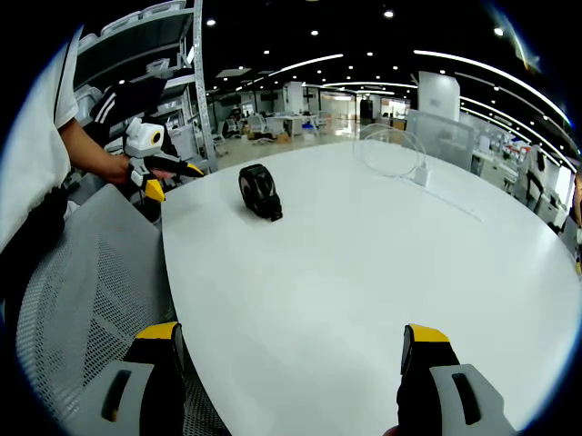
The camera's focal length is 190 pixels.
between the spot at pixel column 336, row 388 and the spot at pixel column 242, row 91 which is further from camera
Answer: The spot at pixel column 242, row 91
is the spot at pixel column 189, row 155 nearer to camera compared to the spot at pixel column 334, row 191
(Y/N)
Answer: N
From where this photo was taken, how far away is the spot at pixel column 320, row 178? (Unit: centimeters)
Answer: 47.1 cm
